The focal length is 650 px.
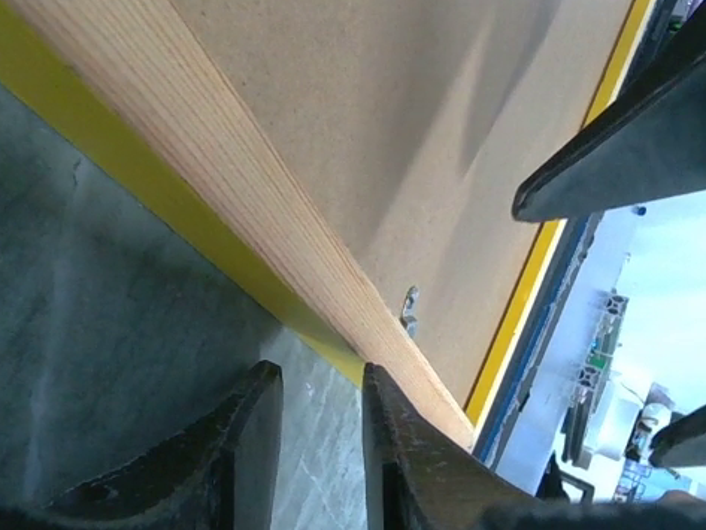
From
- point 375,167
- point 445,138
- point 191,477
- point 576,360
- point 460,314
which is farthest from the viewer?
point 576,360

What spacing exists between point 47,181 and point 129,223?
0.68 inches

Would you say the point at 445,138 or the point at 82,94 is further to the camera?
the point at 445,138

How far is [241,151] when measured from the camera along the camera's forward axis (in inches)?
4.17

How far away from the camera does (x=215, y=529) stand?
0.076 meters

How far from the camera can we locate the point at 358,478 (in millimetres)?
233

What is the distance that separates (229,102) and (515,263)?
0.762 feet

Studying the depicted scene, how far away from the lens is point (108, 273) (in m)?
0.102

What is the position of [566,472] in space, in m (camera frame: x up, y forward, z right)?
(-0.419, 1.280, 0.430)

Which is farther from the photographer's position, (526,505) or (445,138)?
(445,138)

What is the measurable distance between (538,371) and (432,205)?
1.103 feet

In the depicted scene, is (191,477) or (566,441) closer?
(191,477)

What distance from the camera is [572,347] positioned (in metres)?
0.713

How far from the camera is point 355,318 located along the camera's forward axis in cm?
15.3

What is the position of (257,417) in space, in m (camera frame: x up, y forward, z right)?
(-0.027, 0.111, -0.017)

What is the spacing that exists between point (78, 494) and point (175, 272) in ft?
0.161

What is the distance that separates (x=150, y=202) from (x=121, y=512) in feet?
0.175

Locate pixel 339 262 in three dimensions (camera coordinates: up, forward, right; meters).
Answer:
(0.001, 0.142, -0.003)

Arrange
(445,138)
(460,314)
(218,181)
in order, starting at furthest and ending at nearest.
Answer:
(460,314), (445,138), (218,181)

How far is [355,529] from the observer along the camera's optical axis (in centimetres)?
24.7

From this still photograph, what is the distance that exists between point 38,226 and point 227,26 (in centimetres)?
4.3

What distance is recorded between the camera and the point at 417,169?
0.180 meters

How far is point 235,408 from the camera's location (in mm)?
110
